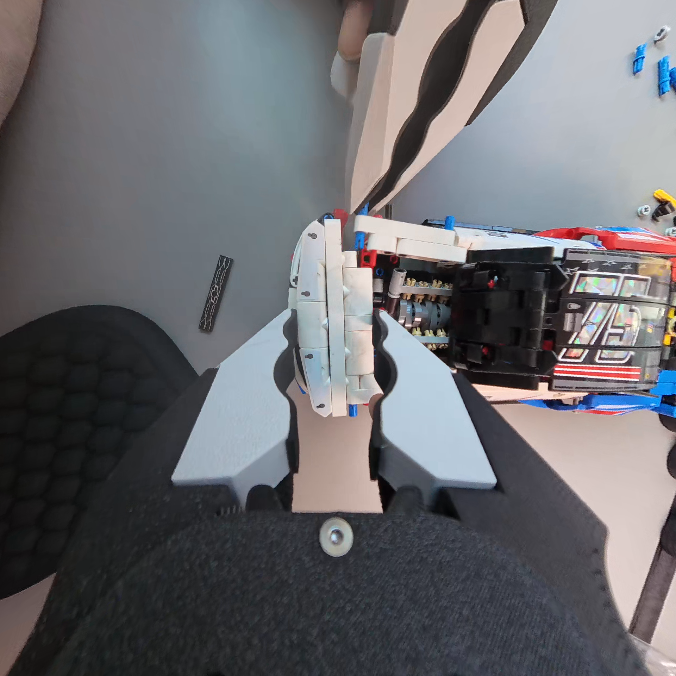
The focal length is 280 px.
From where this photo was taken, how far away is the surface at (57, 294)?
166 millimetres
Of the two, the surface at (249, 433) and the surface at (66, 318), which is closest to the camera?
the surface at (249, 433)
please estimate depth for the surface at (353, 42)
125 millimetres
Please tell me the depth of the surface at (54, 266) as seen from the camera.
164 millimetres
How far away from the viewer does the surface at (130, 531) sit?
53 millimetres
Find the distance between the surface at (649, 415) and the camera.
243 millimetres
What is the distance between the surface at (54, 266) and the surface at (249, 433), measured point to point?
181 millimetres
